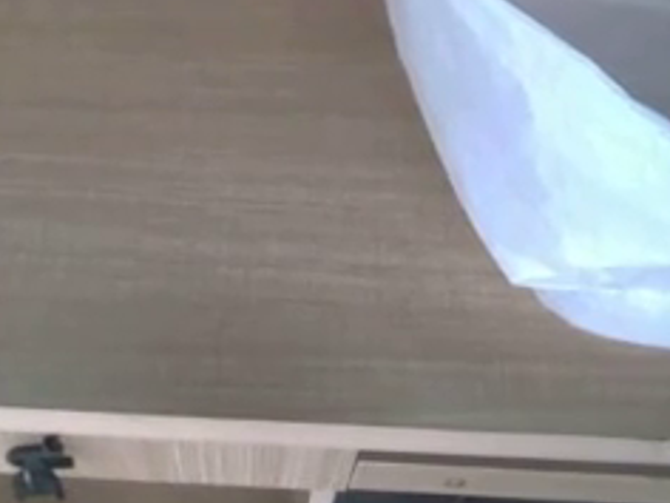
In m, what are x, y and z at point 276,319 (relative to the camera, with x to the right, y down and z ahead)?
(-0.028, 0.031, 0.419)

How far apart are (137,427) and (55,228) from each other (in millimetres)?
102

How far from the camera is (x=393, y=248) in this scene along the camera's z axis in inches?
17.48

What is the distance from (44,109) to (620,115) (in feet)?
0.923

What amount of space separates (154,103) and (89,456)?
0.591 feet

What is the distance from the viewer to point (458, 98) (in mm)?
366

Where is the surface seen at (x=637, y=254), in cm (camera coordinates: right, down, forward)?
(10.7, 0.1, 35.7)

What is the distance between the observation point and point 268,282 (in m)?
0.428

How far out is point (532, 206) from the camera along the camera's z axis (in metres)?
0.362

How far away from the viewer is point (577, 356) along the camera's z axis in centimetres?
42.6

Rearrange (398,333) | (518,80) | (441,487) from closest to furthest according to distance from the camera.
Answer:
(518,80) < (398,333) < (441,487)

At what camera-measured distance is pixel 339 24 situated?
0.514 metres

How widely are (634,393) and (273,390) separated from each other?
15.3 centimetres

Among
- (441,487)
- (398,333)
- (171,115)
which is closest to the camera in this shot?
(398,333)

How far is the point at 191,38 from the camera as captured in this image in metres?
0.499

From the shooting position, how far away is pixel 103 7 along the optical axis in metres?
0.505

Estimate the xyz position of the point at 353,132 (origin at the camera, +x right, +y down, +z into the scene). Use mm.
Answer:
(7, -59, 477)

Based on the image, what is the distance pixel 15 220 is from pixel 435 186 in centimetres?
20.1

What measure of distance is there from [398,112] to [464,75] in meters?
0.133

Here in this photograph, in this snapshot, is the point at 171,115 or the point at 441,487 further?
the point at 441,487

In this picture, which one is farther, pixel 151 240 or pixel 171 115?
pixel 171 115

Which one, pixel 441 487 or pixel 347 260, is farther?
pixel 441 487

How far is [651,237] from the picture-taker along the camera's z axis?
351mm
